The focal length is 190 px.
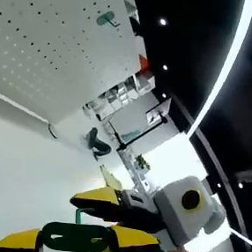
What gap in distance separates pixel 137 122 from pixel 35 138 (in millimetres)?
5047

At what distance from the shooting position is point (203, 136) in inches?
195.43

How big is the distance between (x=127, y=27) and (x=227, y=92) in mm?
3343

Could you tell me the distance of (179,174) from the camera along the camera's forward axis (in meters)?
5.359

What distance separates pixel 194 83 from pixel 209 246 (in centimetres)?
410.7

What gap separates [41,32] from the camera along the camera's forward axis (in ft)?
1.016

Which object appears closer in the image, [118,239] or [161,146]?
[118,239]

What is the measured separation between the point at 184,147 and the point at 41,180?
18.674 ft

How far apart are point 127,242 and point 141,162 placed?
162.29 inches

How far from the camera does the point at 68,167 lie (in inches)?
21.81

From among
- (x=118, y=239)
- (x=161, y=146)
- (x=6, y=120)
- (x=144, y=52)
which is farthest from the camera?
(x=161, y=146)

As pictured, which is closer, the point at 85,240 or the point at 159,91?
the point at 85,240

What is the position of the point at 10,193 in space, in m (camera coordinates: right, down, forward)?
(-0.183, 0.110, 0.244)

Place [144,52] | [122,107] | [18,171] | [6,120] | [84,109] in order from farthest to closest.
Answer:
[122,107] > [144,52] > [84,109] > [6,120] > [18,171]

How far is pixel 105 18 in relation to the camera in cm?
37.1

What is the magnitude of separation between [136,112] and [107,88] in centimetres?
494.4

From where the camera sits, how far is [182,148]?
563.7cm

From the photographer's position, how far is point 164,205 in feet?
0.706

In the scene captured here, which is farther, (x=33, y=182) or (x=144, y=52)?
(x=144, y=52)

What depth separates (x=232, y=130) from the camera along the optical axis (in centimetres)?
360.6

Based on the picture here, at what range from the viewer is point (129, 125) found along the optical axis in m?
5.370

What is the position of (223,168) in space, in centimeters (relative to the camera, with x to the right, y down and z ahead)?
(282.8, 107.7, 466.8)

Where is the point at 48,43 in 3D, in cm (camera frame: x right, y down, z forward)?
(-15.2, -18.1, 34.7)
